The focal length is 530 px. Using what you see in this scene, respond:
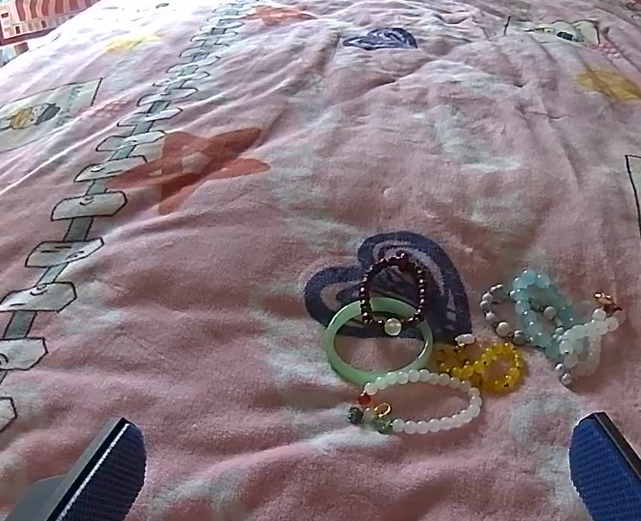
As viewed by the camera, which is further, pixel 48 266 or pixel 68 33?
pixel 68 33

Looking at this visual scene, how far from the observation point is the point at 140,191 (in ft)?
1.673

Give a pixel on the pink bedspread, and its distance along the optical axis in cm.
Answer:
(272,172), 50.8 cm

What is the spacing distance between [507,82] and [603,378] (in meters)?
0.486

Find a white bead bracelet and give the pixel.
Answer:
(427,405)

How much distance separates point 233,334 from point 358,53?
0.553 meters

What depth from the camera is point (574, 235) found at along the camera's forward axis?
16.28 inches

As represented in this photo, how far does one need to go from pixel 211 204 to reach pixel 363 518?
12.30 inches

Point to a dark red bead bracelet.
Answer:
[397, 285]

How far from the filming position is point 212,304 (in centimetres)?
39.3

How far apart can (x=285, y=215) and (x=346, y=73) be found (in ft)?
1.103

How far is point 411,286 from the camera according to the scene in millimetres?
398

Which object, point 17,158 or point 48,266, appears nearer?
point 48,266

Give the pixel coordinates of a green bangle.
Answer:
(380, 342)

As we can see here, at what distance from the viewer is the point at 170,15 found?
102.2cm

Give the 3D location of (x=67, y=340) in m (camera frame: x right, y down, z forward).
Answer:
(-0.196, 0.059, 0.373)

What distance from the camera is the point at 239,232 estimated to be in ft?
1.472

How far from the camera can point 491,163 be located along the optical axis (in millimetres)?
506

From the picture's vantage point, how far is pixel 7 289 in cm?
42.5

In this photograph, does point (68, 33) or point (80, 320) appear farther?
point (68, 33)

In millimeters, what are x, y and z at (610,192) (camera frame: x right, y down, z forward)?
(279, -68, 456)
